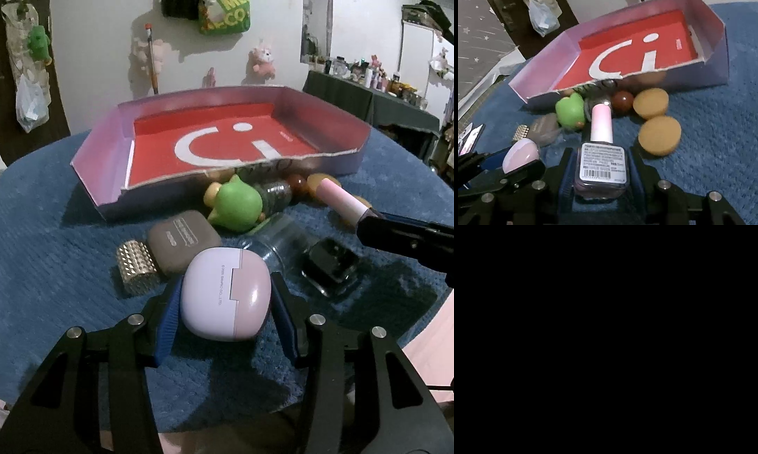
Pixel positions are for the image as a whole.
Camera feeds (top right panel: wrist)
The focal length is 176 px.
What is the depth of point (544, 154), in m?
0.21
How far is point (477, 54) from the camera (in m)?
0.71
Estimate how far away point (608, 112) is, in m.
0.15
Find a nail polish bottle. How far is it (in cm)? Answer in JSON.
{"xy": [602, 166], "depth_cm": 10.5}
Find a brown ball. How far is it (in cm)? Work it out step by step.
Location: (622, 101)
Edges: (620, 90), (625, 113)
Size in pixels = √((625 − 620)² + (113 − 90)²) = 24 px
True size ≈ 2.5 cm
Depth = focal length × true size ÷ size in pixels = 176 × 2.5 ÷ 24 = 18.3 cm
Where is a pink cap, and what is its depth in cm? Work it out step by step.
Location: (601, 123)
Edges: (591, 123), (611, 123)
Size in pixels = 611 − 591 = 20 px
True size ≈ 1.6 cm
Depth = focal length × true size ÷ size in pixels = 176 × 1.6 ÷ 20 = 14.1 cm
